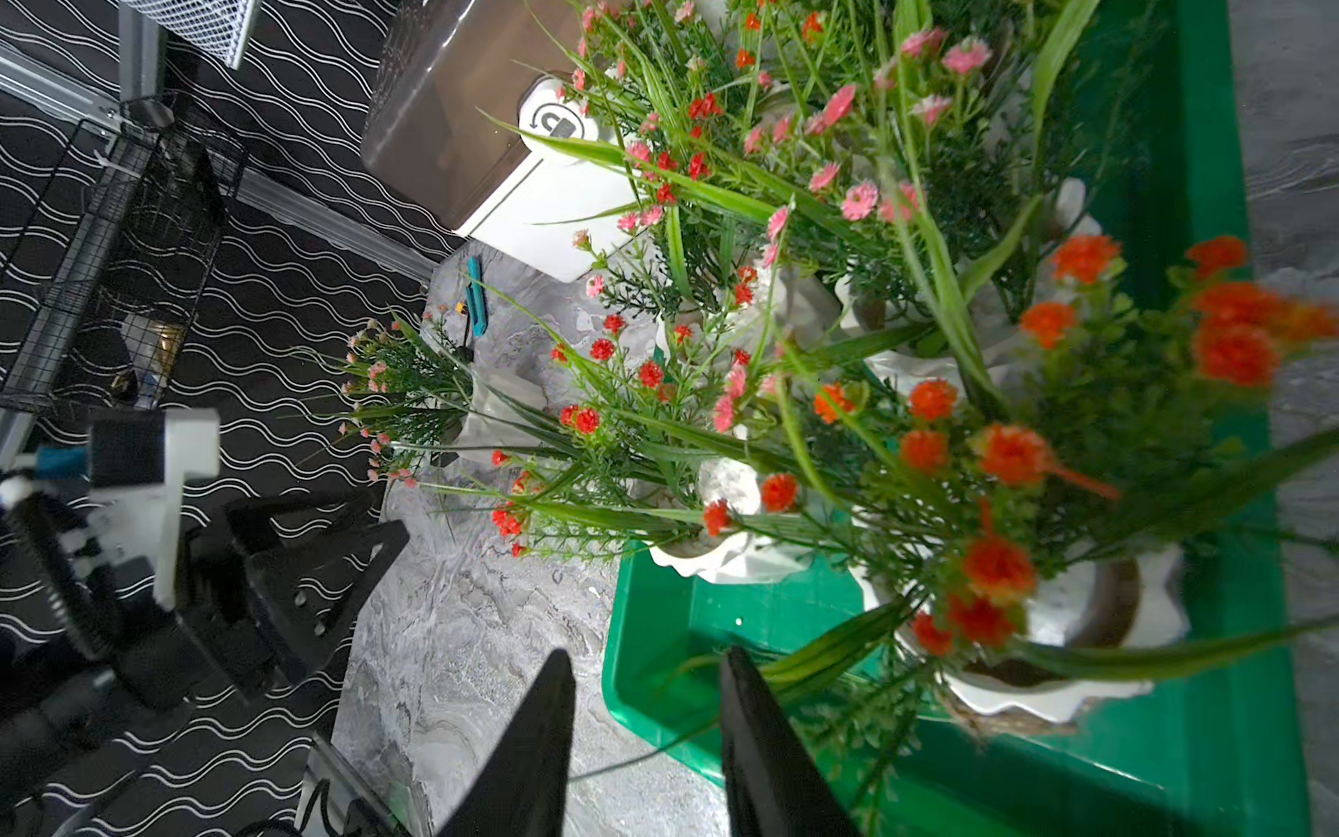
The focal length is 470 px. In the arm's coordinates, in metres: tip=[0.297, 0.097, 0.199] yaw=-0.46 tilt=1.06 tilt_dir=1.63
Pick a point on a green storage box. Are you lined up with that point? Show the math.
Green storage box: pixel (1183, 759)
Going straight down, the gripper lands at: (910, 648)
Error right in the picture: about 0.082 m
Error up in the picture: about -0.030 m
Picture right, in the arm's axes = (cos(yaw), sin(yaw)) = (cos(-0.46), sin(-0.46)) = (0.896, -0.444)
Picture up, in the arm's axes = (-sin(yaw), cos(yaw)) = (0.444, 0.896)
Move = error right * picture right + error up * picture up = 0.082 * (0.896, -0.444) + (-0.030) * (0.444, 0.896) = (0.060, -0.063) m
New position = tip + move = (0.297, 0.097) + (0.060, -0.063) = (0.357, 0.034) m
Distance to move = sqrt(0.060^2 + (-0.063)^2) = 0.087 m
Lined up (within 0.02 m)? 0.087 >= 0.02, so no
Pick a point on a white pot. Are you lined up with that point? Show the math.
White pot: pixel (1062, 602)
Going straight down, the gripper lands at: (910, 648)
Error right in the picture: about 0.064 m
Error up in the picture: about 0.016 m
Picture right, in the arm's axes = (cos(yaw), sin(yaw)) = (cos(-0.46), sin(-0.46)) = (0.896, -0.444)
Picture up, in the arm's axes = (-sin(yaw), cos(yaw)) = (0.444, 0.896)
Move = error right * picture right + error up * picture up = 0.064 * (0.896, -0.444) + 0.016 * (0.444, 0.896) = (0.064, -0.014) m
New position = tip + move = (0.297, 0.097) + (0.064, -0.014) = (0.361, 0.083) m
Distance to move = sqrt(0.064^2 + (-0.014)^2) = 0.066 m
Lined up (within 0.02 m)? 0.066 >= 0.02, so no
